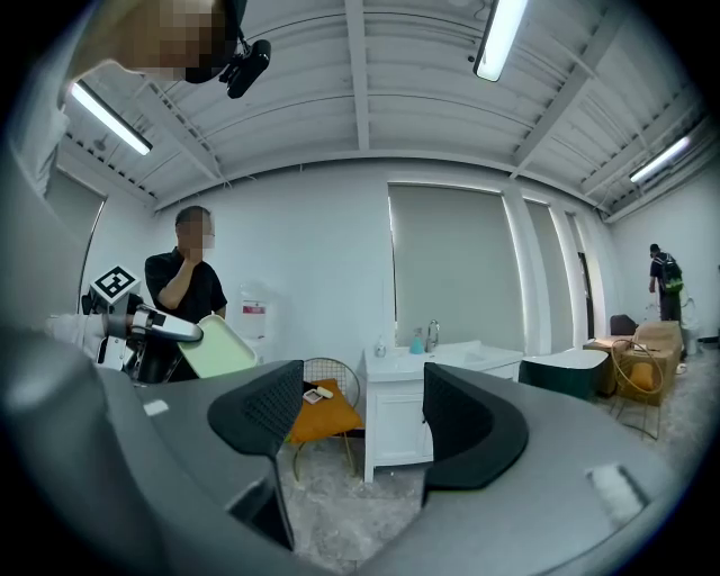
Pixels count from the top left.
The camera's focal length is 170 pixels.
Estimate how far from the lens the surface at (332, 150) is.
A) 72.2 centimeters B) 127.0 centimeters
B
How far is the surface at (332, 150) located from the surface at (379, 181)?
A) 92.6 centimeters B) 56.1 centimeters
B
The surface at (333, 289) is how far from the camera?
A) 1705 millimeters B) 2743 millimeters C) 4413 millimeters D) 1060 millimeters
D
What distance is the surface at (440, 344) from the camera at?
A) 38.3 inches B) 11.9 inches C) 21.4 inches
A
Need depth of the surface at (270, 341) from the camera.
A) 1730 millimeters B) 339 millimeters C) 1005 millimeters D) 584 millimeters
C
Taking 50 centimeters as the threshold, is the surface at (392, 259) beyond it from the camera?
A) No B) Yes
B
